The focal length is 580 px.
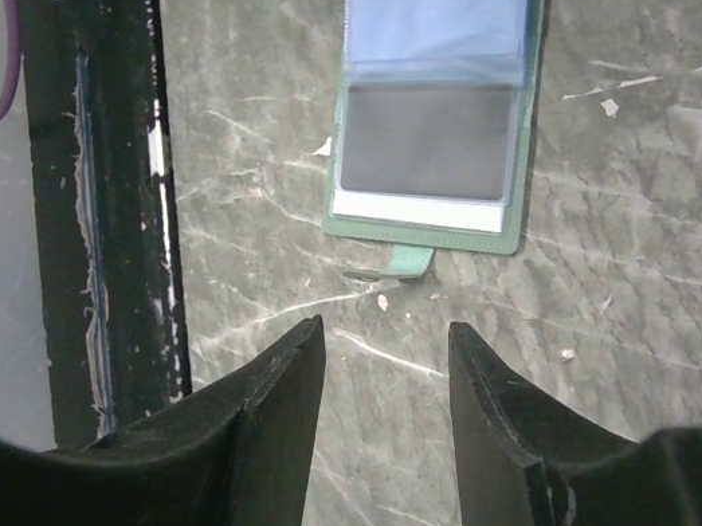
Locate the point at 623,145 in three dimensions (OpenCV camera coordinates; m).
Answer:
(0.119, -0.051, 0.244)

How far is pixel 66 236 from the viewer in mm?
411

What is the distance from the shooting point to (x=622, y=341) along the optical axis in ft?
0.803

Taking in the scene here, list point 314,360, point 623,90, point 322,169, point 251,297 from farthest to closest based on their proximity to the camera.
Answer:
point 251,297 → point 322,169 → point 623,90 → point 314,360

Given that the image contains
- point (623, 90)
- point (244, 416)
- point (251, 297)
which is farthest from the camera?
point (251, 297)

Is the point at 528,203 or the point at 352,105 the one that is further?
the point at 352,105

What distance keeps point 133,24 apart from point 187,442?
37.4 centimetres

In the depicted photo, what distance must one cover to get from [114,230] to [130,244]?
17mm

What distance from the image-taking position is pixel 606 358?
9.77 inches

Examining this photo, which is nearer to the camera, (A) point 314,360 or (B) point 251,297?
(A) point 314,360

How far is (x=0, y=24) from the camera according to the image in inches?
17.59

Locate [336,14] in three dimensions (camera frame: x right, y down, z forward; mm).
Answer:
(-7, -134, 315)

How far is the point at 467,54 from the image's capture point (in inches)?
10.51

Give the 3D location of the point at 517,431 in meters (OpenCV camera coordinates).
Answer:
(0.022, 0.022, 0.076)

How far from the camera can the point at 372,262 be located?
304 mm

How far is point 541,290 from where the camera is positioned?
0.859 feet

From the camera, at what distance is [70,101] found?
0.407m

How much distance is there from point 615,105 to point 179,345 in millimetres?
279

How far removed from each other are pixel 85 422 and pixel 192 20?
0.876 ft

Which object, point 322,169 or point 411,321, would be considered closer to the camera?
point 411,321

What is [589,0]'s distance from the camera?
0.251m

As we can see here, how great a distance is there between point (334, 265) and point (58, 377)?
0.228m

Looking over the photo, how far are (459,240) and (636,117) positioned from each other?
96 mm
